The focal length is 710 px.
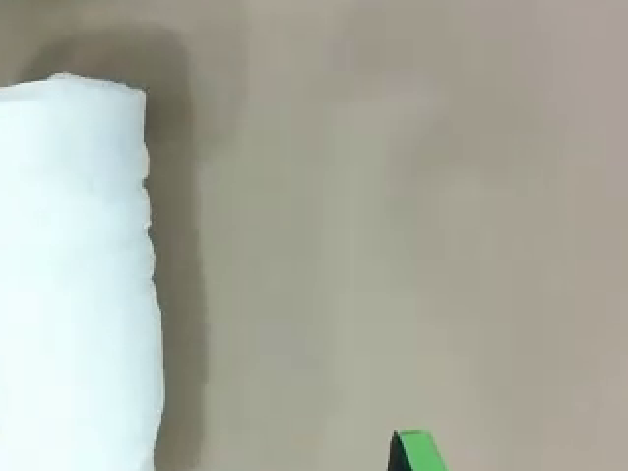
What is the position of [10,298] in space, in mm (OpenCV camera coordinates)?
(-114, 23, 254)

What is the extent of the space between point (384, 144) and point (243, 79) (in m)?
0.07

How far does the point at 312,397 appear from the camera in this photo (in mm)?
326

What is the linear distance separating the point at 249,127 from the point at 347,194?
0.05 m

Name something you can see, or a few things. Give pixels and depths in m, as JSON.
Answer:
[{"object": "white towel", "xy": [58, 379], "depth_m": 0.259}]

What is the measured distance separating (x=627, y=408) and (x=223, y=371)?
19.2 cm

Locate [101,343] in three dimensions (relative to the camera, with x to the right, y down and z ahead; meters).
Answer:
(-0.081, 0.042, 0.265)

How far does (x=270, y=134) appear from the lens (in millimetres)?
307

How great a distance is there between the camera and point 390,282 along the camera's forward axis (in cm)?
31.2

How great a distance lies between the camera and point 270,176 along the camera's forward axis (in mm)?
310

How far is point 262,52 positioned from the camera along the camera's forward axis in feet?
0.99

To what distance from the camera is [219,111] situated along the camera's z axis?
0.31 m

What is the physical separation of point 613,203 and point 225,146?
0.17 meters

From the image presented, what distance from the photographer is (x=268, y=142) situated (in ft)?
1.01

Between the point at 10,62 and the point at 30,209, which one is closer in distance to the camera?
the point at 30,209

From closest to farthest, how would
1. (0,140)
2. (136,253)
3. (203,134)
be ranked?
1. (0,140)
2. (136,253)
3. (203,134)

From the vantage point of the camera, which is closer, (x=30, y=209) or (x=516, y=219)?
(x=30, y=209)

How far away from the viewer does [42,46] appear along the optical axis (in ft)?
1.02
